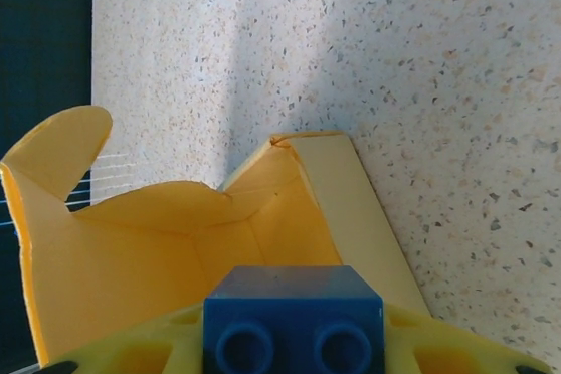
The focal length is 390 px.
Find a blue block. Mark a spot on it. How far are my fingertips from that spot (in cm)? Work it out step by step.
Where the fingertips would meet: pixel (294, 321), depth ≈ 9.3 cm
Blue block: pixel (293, 334), depth ≈ 6.4 cm
Ahead = object depth - fingertip depth = 6.4 - 9.3 = -2.9 cm
Right of the fingertips ≈ -0.1 cm
Down from the fingertips ≈ -0.9 cm
Total distance = √(ahead² + right² + down²) = √((-2.9)² + (-0.1)² + (-0.9)²) = 3.0 cm
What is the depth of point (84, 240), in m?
0.118
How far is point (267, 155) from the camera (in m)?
0.157
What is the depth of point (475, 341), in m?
0.069
